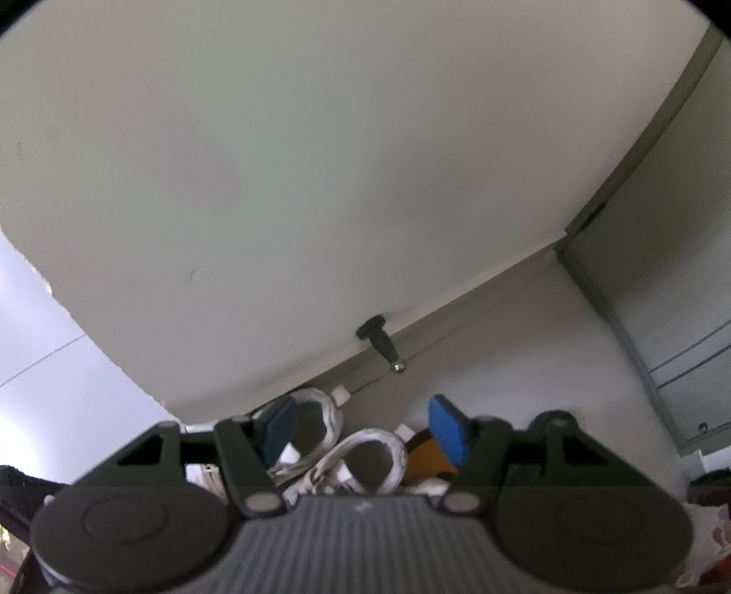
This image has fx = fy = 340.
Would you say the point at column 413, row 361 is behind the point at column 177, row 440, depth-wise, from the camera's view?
Yep.
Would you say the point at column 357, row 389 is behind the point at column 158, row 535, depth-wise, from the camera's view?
Yep.
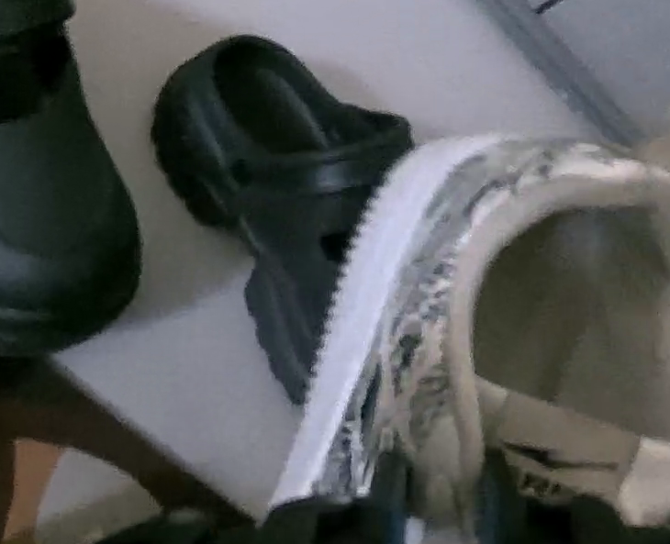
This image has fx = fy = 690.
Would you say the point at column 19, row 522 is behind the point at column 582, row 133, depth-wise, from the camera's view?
Nope.
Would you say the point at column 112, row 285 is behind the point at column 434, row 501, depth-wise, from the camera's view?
Yep.
